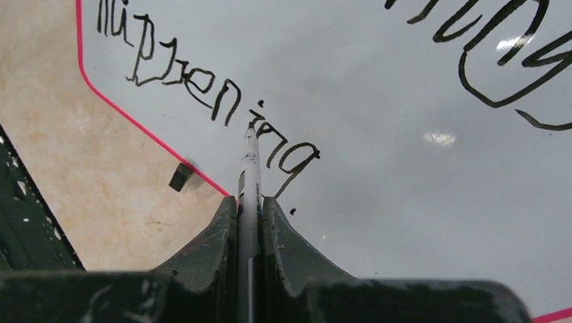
Give me the depth of the spot at pixel (129, 269). -> Somewhere near 36.0 centimetres.
Which one is less deep in the scene, the spot at pixel (59, 219) or the spot at pixel (323, 216)? -> Looks like the spot at pixel (323, 216).
Identify whichever of the spot at pixel (543, 253) and the spot at pixel (345, 229) lies farther from the camera. -> It would be the spot at pixel (345, 229).
